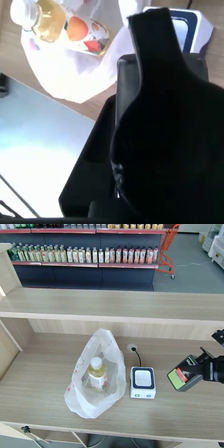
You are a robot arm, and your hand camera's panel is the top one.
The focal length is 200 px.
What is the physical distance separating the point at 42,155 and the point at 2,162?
668 millimetres

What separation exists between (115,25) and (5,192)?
2193 millimetres

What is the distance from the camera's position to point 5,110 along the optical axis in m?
2.147

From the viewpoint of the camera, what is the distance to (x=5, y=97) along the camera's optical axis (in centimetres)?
215.4

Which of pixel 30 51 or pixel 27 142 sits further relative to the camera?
pixel 27 142

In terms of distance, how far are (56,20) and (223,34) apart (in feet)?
0.820

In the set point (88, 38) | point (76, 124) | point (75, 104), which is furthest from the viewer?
point (76, 124)

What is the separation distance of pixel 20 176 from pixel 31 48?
184.4 centimetres

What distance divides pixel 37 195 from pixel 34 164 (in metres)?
0.263

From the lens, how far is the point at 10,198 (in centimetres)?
203.3

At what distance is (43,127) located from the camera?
69.52 inches

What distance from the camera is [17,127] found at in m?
2.005

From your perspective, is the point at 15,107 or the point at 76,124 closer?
the point at 76,124

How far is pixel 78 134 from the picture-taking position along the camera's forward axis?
151.2cm

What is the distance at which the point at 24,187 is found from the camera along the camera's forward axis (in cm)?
192.3

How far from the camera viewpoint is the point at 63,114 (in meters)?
1.616

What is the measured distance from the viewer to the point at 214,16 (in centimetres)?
28.6

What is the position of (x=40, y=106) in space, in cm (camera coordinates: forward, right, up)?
(178.8, -59.3, 4.5)

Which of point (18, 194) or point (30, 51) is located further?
point (18, 194)

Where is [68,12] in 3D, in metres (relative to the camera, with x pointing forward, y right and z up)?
(0.332, -0.068, 0.160)

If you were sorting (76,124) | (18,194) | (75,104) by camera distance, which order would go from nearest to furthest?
(75,104) → (76,124) → (18,194)

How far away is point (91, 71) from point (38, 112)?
4.912 feet

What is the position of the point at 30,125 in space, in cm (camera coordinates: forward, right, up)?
(187.8, -70.8, -11.8)
